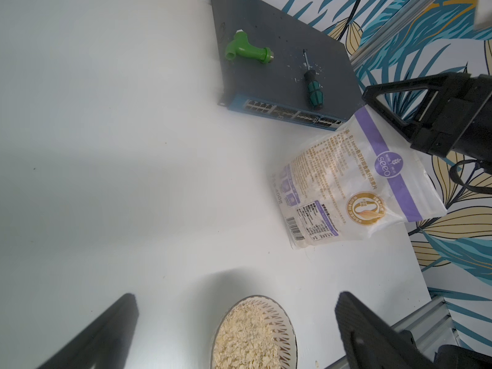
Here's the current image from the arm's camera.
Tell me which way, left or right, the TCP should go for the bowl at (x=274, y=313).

right

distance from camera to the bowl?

26.7 centimeters

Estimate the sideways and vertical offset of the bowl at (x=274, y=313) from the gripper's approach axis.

5.0 centimeters right and 17.2 centimeters down

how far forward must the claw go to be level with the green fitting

38.3 centimeters

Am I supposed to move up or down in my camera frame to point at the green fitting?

up

